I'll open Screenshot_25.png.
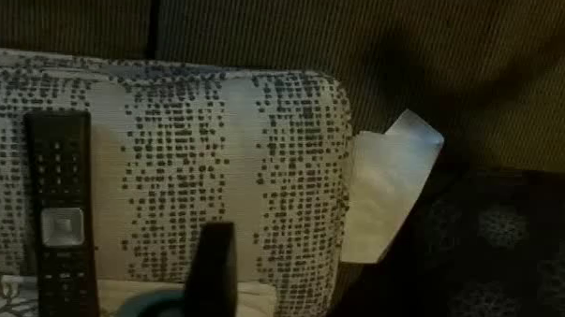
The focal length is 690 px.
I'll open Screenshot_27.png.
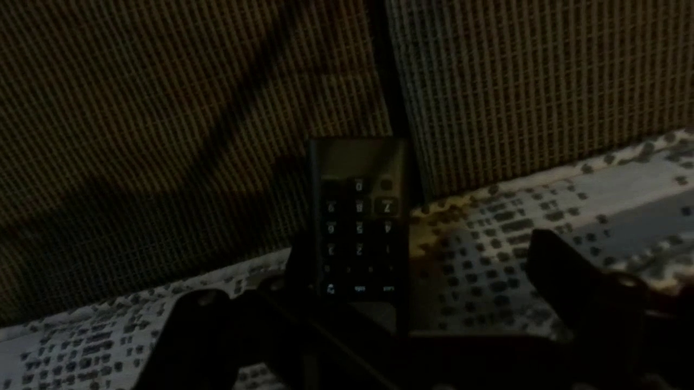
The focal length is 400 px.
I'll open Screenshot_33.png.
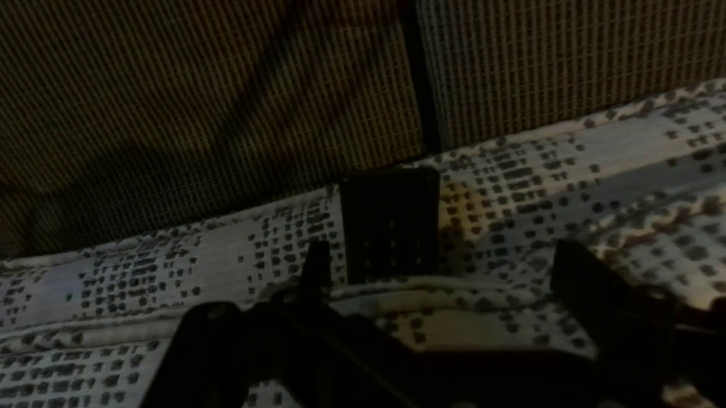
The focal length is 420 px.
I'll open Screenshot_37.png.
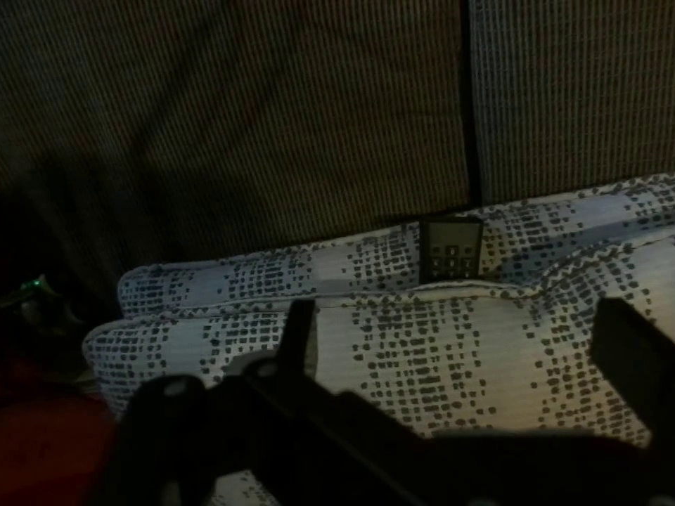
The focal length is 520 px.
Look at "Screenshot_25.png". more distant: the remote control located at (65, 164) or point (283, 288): point (283, 288)
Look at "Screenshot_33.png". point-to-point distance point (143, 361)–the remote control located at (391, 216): 4.9 inches
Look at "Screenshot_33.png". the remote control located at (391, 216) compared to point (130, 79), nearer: the remote control located at (391, 216)
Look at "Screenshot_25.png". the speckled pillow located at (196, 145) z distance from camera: 23.7 inches
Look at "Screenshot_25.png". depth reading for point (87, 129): 22.5 inches
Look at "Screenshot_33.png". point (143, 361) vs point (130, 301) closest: point (143, 361)
